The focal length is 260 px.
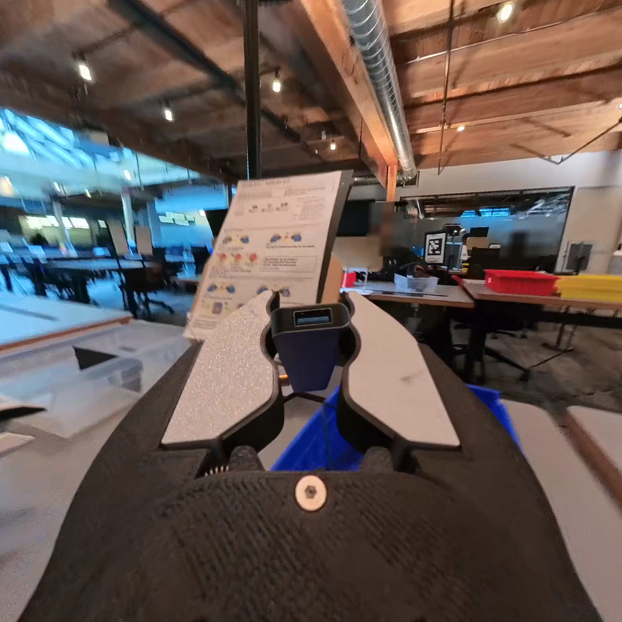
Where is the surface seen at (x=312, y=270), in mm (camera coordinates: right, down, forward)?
(3, -80, 524)

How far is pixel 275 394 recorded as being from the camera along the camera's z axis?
0.07 meters

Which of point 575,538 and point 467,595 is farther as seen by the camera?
point 575,538

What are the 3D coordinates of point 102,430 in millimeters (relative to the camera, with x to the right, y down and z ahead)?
(-345, 198, 431)

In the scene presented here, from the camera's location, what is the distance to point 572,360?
2.48 metres

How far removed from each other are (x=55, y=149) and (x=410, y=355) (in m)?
7.60

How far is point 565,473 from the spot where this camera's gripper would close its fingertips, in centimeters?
47.9

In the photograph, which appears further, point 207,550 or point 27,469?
point 27,469

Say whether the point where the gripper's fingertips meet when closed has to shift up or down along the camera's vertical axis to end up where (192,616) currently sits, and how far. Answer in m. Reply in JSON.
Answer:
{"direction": "down", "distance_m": 0.051}

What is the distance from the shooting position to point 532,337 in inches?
123.22

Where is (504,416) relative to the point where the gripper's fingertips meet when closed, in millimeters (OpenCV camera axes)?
(240, 139, 179)

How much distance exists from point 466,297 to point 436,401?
1.83 m

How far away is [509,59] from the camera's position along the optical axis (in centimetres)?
309.9

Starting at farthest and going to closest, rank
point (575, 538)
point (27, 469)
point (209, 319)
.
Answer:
1. point (209, 319)
2. point (27, 469)
3. point (575, 538)

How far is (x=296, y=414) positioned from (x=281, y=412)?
439mm

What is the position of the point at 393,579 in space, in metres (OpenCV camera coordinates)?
(0.013, 0.041, 0.040)

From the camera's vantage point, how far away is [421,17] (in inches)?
95.06

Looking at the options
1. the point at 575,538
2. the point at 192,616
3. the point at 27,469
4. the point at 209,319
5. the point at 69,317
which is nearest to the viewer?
the point at 192,616

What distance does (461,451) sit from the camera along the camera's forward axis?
0.06 m

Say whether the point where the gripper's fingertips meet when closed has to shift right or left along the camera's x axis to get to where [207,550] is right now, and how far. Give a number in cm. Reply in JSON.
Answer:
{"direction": "left", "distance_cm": 1.7}

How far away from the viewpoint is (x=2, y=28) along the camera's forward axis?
113.01 inches

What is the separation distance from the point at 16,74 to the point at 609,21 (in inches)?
289.66

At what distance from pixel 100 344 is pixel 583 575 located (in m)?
0.87

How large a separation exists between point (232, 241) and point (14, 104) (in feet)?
19.55

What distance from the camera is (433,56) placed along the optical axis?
3.35 meters

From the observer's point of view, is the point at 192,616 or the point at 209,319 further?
the point at 209,319

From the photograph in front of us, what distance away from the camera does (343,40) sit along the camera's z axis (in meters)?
2.41
